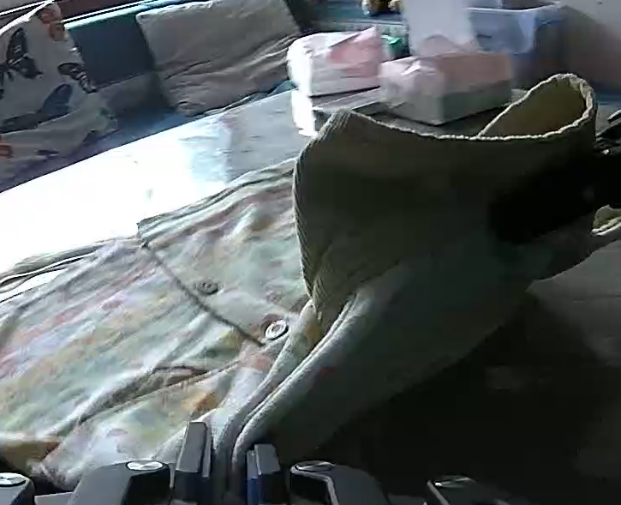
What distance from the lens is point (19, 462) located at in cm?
25.3

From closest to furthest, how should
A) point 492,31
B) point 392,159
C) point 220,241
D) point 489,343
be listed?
point 392,159
point 489,343
point 220,241
point 492,31

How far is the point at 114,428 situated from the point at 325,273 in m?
0.130

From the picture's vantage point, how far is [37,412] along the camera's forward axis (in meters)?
0.282

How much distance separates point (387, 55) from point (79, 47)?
1.514 meters

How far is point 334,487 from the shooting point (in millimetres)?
100

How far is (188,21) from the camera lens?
2.077 metres

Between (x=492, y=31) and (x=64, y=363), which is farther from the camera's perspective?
(x=492, y=31)

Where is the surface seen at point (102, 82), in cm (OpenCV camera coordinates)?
(-68.0, -57.3, 199.1)

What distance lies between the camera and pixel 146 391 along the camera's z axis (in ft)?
0.952

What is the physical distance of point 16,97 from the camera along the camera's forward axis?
5.701ft

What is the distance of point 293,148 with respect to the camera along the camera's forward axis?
1.942 ft

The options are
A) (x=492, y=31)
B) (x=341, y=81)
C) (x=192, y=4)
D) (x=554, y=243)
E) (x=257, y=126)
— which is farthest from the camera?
(x=192, y=4)

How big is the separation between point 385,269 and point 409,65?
0.468 m

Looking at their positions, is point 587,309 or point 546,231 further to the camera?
point 587,309

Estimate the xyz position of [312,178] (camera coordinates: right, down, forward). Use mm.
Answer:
(1, -22, 193)

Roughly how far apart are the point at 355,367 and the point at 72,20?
2.168 m

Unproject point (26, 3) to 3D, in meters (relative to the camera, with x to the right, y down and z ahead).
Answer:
(-1.178, -1.089, 2.384)

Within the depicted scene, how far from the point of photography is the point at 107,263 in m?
0.418

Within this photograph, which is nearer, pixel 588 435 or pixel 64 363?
pixel 588 435

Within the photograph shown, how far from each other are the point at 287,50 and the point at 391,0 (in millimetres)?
424

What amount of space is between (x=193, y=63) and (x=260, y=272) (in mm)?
1876

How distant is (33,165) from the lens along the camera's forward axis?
67.11 inches
